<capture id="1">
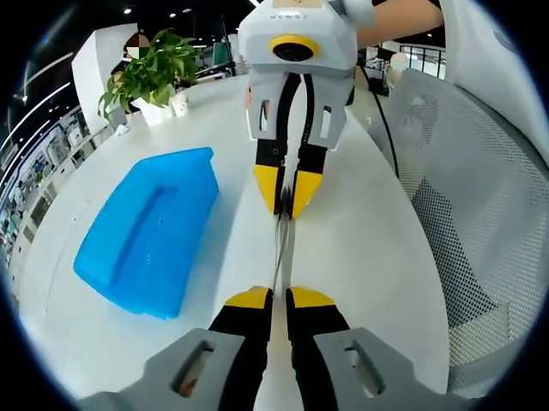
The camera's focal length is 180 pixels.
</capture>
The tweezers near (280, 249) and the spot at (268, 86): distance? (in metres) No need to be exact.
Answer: roughly 0.13 meters
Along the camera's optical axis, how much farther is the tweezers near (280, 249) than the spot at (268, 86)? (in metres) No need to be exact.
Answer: roughly 0.03 meters
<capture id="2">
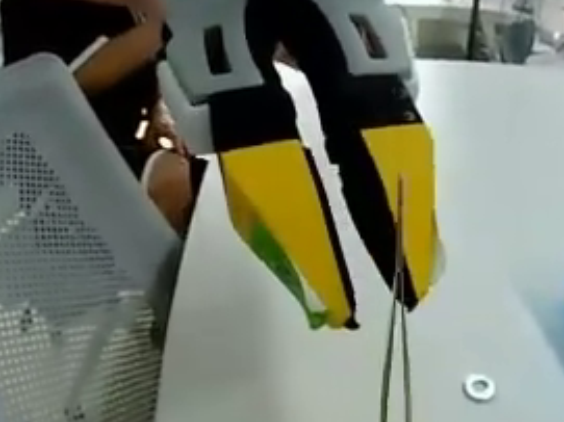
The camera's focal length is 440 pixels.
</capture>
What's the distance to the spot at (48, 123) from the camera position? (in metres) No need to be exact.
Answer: roughly 0.23 meters
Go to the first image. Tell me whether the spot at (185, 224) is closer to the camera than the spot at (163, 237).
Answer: no
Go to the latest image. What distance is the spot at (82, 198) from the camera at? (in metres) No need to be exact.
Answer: roughly 0.25 meters
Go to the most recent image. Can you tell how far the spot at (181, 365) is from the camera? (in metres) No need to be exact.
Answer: roughly 0.21 meters
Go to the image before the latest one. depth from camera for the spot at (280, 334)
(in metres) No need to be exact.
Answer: roughly 0.10 meters
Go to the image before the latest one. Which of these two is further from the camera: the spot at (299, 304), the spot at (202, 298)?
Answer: the spot at (202, 298)
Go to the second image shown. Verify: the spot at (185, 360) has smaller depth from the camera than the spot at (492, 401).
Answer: no
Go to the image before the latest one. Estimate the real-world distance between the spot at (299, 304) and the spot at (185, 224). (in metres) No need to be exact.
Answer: roughly 0.11 meters
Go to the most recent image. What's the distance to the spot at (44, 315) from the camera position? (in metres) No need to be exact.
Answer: roughly 0.20 meters
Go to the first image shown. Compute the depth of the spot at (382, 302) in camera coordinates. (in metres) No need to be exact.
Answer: roughly 0.11 meters
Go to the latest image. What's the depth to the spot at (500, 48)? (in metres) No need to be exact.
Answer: roughly 2.11 meters
